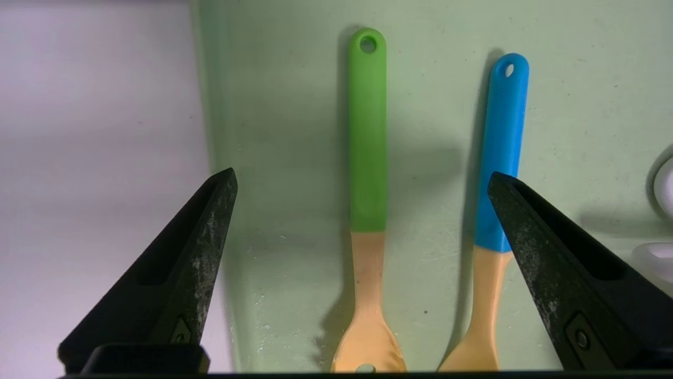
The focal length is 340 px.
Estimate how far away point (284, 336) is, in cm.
16.1
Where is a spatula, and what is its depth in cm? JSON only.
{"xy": [473, 357], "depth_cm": 15.4}
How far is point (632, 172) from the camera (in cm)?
14.5
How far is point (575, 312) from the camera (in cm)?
7.8
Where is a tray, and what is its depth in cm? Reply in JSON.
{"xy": [269, 42], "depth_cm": 13.2}
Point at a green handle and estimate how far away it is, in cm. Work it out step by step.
Location: (368, 153)
Edge pixels: (367, 28), (368, 231)
Span in the image = sqrt((368 - 367)^2 + (231 - 28)^2) = 203 px
True span ≈ 7.8 cm
Distance from the camera = focal length * true span / span in the image = 340 * 7.8 / 203 = 13.1 cm
